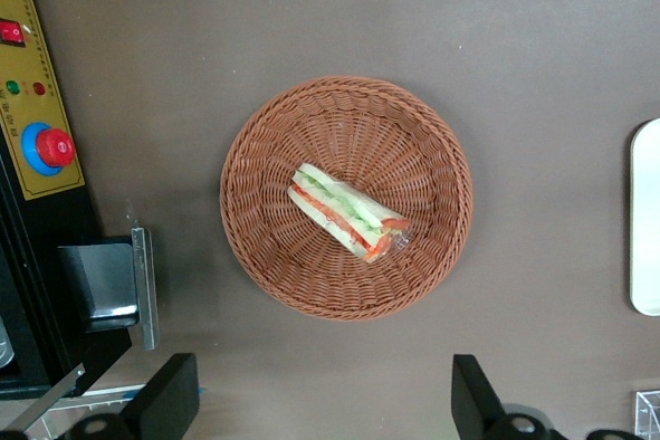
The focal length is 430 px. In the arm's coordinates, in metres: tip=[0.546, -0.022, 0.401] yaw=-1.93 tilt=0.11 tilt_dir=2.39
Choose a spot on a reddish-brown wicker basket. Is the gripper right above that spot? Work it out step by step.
Reddish-brown wicker basket: at (363, 130)
Spot straight below the gripper: (361, 182)
Offset right in the image ≈ 0.003 m
Offset up in the image ≈ 0.062 m
Image right, in the arm's axes = (cos(yaw), sin(yaw)) = (cos(-1.93), sin(-1.93)) = (-0.352, -0.936)
Image up, in the arm's axes = (-sin(yaw), cos(yaw)) = (0.936, -0.352)
Move = offset right × image right + offset up × image up = 0.003 × (-0.352, -0.936) + 0.062 × (0.936, -0.352) = (0.057, -0.025) m
Target = tip + move = (0.546, -0.022) + (0.057, -0.025) = (0.603, -0.047) m
Length of the move = √(0.057² + (-0.025)²) = 0.062 m
Lined up (within 0.02 m)? 0.062 ≥ 0.02, so no
